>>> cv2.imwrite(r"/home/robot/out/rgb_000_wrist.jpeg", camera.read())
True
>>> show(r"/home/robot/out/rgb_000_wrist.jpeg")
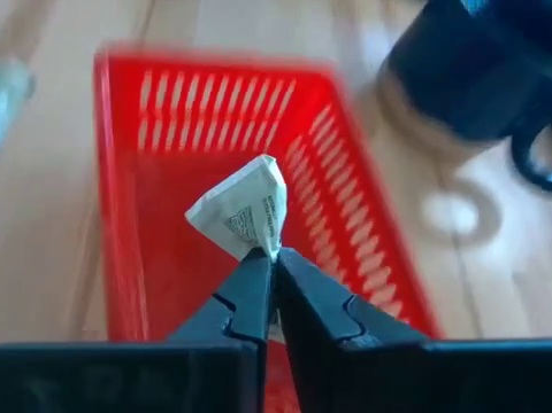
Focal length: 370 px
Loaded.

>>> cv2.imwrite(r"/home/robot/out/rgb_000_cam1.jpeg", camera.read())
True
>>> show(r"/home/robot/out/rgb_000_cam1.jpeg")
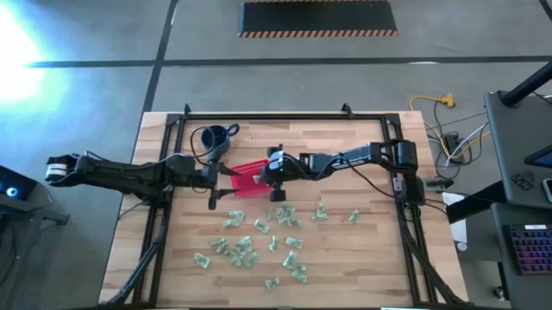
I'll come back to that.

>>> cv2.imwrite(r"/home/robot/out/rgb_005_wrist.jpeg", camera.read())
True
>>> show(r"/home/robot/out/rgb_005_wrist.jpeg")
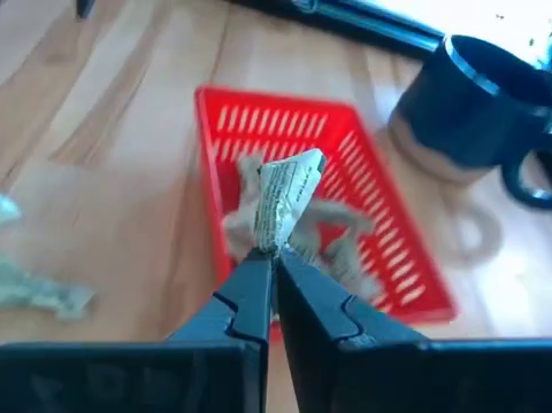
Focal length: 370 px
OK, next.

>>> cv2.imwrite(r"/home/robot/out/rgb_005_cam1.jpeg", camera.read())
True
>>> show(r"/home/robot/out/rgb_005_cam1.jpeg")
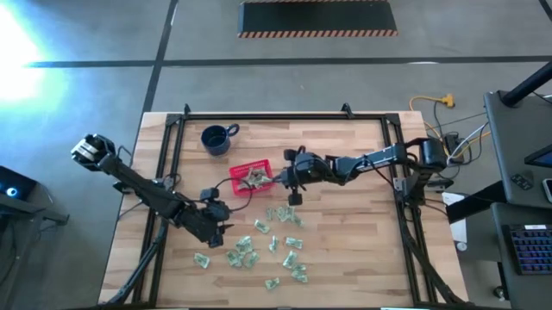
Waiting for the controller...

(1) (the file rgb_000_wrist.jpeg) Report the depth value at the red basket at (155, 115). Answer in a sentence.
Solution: The depth is 0.172 metres.
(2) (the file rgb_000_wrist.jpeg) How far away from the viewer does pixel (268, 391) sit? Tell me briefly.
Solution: 0.150 metres from the camera.
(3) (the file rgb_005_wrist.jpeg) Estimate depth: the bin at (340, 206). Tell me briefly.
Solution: 0.231 metres from the camera.
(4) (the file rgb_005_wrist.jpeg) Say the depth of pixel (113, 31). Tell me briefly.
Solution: 0.317 metres from the camera.
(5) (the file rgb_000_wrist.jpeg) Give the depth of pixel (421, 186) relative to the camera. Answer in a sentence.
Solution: That's 0.257 metres.
